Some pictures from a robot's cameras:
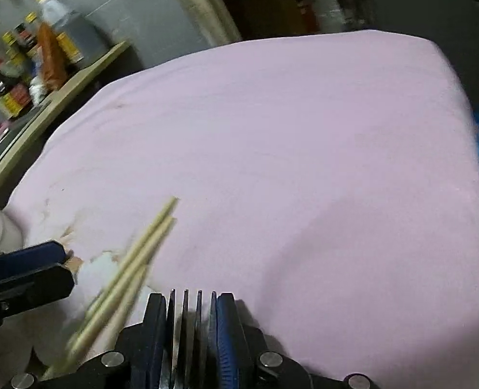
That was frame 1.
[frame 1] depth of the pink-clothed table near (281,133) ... 18.2 cm
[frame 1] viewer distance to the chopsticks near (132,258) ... 15.7 cm
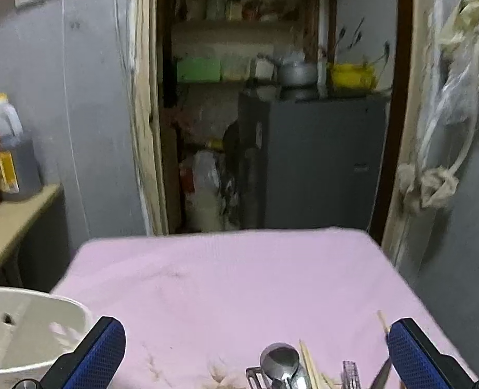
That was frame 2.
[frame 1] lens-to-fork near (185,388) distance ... 9.8 cm
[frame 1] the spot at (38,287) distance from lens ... 11.7 cm
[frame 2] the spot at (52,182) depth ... 70.9 cm
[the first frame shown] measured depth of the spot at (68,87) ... 58.2 cm
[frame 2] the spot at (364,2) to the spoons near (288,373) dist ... 156.6 cm
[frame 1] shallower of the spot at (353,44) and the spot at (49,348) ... the spot at (49,348)
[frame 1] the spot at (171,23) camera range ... 60.1 cm
